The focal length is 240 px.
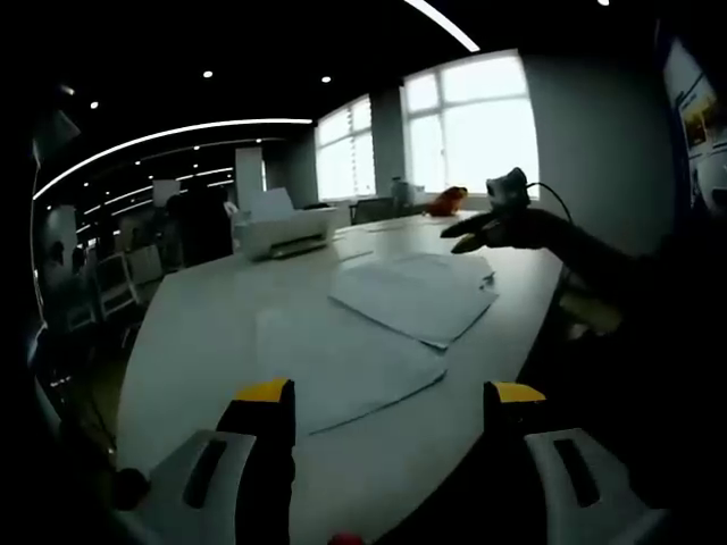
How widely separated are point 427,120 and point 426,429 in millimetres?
3268

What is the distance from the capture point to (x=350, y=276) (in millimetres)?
568

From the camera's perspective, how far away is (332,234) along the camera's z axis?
102.6cm

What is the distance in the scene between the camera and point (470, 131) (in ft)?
7.420

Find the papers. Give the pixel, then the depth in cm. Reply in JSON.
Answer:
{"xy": [374, 328], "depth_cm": 34.5}

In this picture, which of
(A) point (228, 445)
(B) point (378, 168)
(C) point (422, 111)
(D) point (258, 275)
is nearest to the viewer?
(A) point (228, 445)

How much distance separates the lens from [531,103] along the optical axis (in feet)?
5.303

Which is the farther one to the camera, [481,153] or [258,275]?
[481,153]

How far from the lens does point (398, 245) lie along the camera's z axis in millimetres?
860

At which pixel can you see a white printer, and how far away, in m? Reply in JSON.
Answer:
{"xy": [278, 227], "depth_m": 0.849}

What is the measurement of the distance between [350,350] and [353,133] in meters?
4.145

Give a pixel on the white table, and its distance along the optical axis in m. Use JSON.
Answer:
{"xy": [193, 329], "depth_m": 0.341}

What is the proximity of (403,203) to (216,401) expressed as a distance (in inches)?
99.99

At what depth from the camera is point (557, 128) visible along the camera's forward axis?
1536 mm

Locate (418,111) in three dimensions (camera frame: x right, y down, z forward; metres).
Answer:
(0.485, -2.152, 2.658)

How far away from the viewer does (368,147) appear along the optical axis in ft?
11.275

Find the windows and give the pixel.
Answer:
(471, 125)

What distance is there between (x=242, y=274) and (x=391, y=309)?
0.528 metres

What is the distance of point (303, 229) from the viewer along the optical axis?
0.941 m

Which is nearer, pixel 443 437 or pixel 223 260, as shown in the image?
pixel 443 437

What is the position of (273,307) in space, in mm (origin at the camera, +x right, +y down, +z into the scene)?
(-213, 67, 431)
